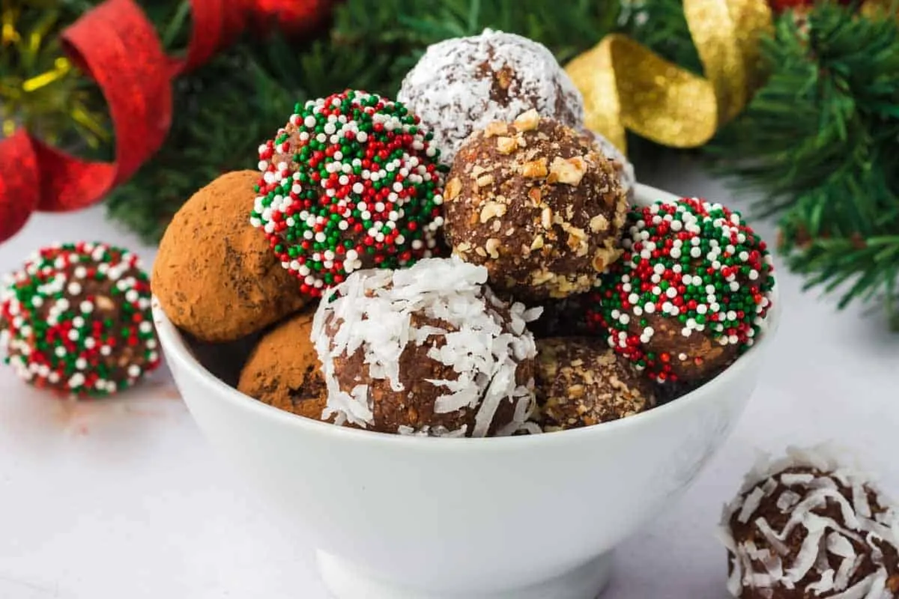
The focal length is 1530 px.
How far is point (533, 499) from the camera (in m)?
0.24
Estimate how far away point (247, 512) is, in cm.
31.2
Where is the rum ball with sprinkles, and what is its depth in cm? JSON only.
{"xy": [349, 189], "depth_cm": 26.4}
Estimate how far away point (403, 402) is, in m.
0.24
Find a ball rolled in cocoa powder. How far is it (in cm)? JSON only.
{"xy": [222, 266], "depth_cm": 27.4}
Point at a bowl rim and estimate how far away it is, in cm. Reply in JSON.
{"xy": [498, 444], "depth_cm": 23.7}
